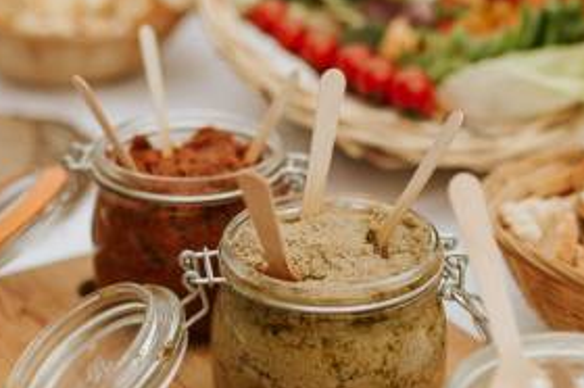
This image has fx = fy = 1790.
Between pixel column 430, row 109 and the small glass jar @ column 326, row 338, the one that comes first in depth is the small glass jar @ column 326, row 338.
Between pixel column 303, row 307 and pixel column 55, row 192, the one closer to the camera is pixel column 303, row 307.
Seen from the camera, pixel column 238, row 330 lies at a depth of 29.1 in.
The direct distance between pixel column 55, row 192 and the small glass jar @ column 326, row 338 works out to 7.7 in.
